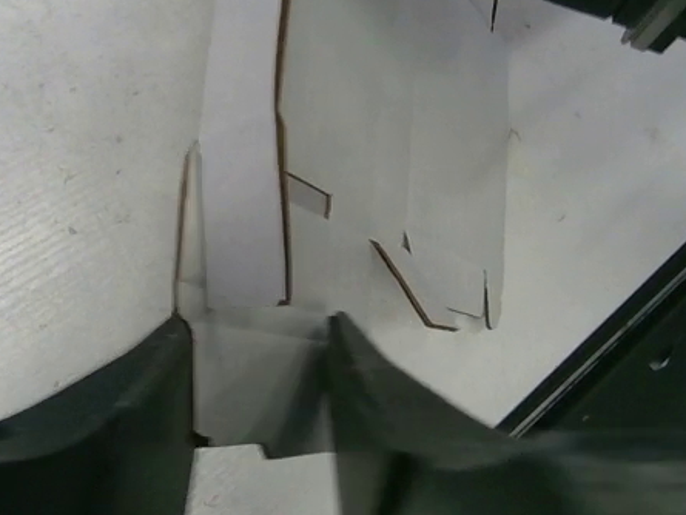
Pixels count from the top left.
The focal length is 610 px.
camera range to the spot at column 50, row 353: 8.2 inches.
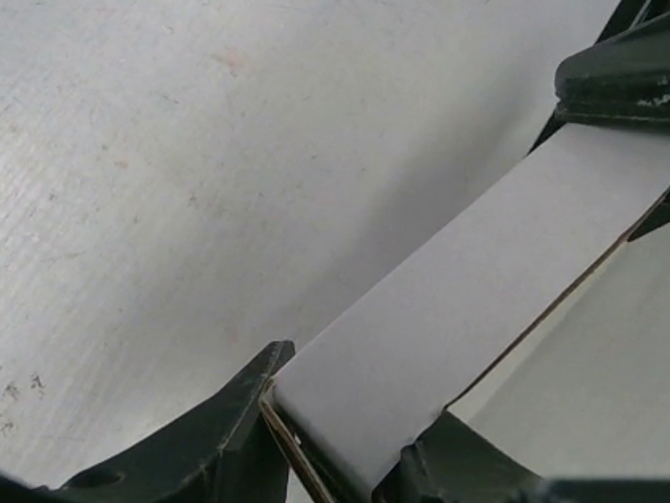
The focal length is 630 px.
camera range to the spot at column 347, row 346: 4.1 inches.
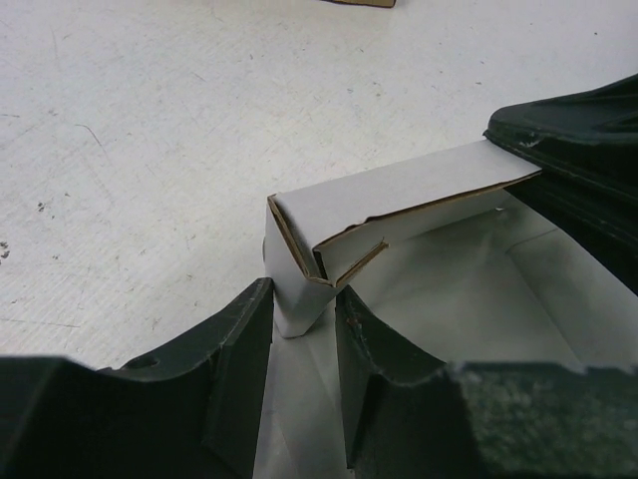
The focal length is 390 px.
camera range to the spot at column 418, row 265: 7.5 inches.
